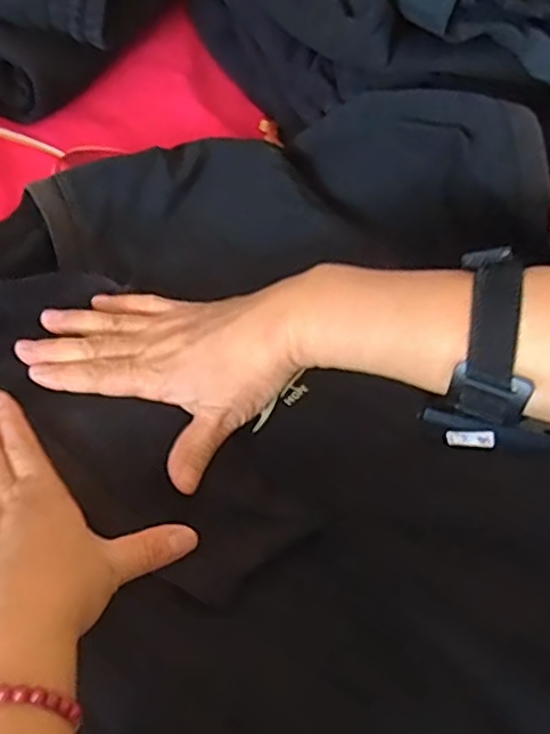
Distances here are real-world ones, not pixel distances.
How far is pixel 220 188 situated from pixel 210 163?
19mm

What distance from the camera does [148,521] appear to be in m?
0.345

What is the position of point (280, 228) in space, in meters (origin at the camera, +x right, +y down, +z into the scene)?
(0.001, -0.095, 0.485)

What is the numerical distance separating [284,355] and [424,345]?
0.070 metres

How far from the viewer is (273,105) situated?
0.574 m

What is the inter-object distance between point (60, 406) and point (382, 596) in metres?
0.208

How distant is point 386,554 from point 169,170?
295 mm

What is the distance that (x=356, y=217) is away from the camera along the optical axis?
0.507m

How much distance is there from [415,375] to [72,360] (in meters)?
0.193

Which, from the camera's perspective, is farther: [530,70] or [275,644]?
[530,70]

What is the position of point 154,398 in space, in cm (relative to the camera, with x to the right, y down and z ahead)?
(-7.2, 1.9, 38.0)

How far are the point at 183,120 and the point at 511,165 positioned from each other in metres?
0.258

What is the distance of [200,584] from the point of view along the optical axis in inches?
13.13

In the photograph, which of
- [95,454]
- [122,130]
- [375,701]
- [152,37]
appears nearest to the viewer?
[375,701]

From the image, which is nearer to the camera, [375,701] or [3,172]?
[375,701]

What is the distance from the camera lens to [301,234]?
0.485 m

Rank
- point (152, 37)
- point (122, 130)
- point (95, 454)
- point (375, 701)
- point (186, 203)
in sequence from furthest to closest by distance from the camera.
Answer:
point (152, 37) > point (122, 130) > point (186, 203) > point (95, 454) > point (375, 701)

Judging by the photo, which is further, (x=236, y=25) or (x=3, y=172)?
(x=236, y=25)

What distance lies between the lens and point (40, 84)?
510 mm

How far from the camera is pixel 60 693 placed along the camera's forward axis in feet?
0.746

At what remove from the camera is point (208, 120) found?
57.3cm

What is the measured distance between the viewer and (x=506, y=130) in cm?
46.3

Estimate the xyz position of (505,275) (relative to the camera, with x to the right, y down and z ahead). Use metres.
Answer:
(0.108, -0.042, 0.347)
